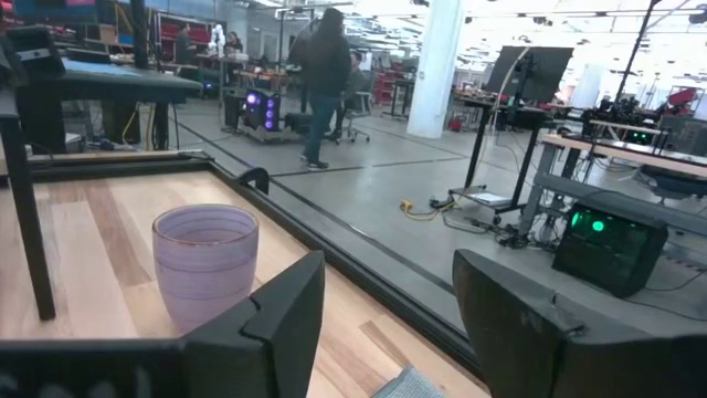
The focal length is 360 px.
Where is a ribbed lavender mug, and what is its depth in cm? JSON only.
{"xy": [204, 233], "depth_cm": 34.8}
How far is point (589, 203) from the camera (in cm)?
234.6
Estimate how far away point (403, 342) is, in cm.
35.0
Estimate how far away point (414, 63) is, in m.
5.35
